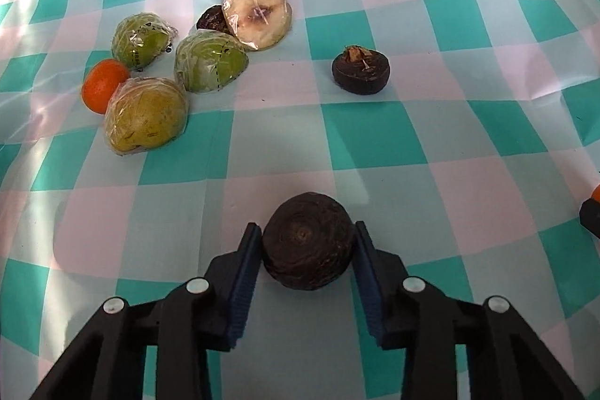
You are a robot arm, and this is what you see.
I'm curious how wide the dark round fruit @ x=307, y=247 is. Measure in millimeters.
Roughly 36 mm.
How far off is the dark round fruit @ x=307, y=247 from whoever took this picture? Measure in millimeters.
I'd say 105 mm.
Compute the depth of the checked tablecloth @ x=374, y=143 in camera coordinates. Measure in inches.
6.6 in or so.
